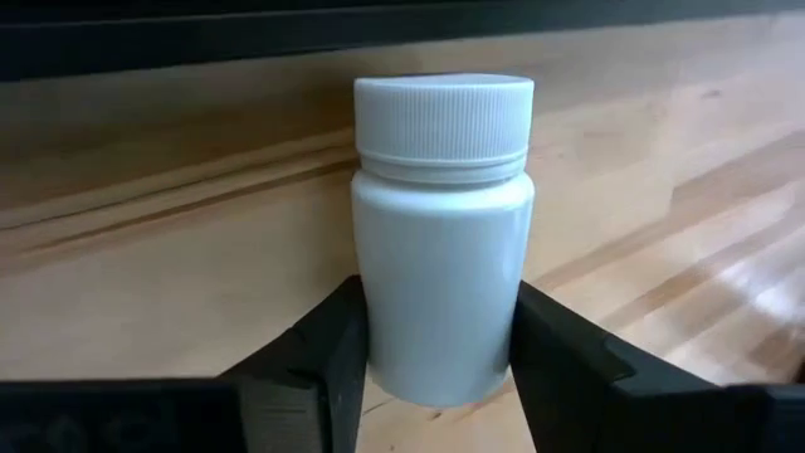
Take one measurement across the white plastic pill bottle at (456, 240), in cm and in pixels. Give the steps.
Physical span ≈ 3.6 cm
Edge pixels: (355, 240), (526, 240)
Span in the image = 526 - 355 = 171 px
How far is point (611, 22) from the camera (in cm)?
12.9
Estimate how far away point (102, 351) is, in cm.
8.9
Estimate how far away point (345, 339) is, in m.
0.074
